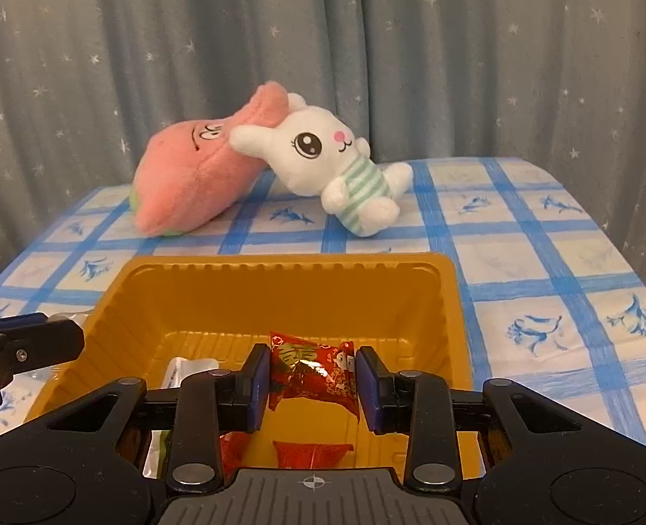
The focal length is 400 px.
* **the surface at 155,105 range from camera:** 64.6 cm
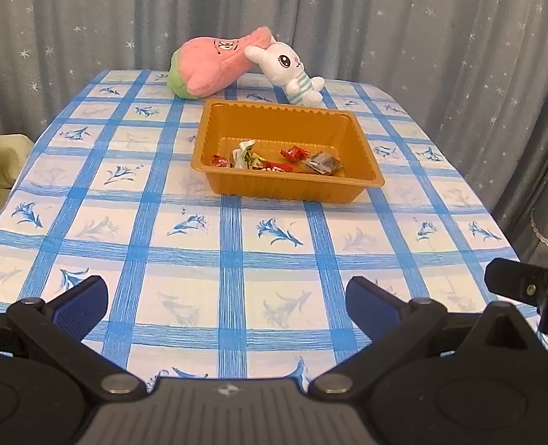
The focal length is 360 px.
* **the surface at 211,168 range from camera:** 47.3 cm
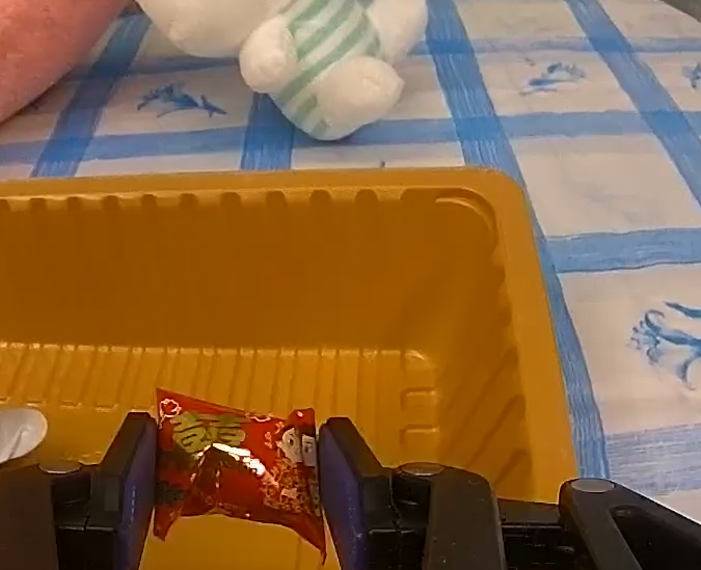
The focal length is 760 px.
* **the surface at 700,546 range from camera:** 7.7 cm
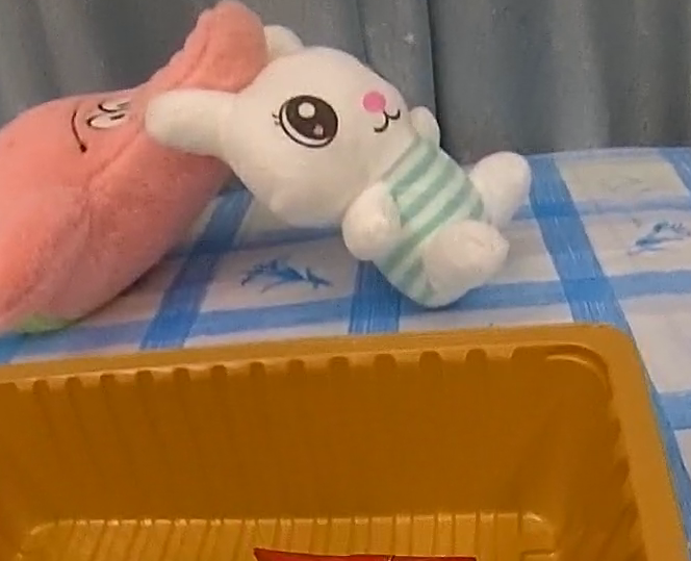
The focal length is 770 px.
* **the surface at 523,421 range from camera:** 25.8 cm
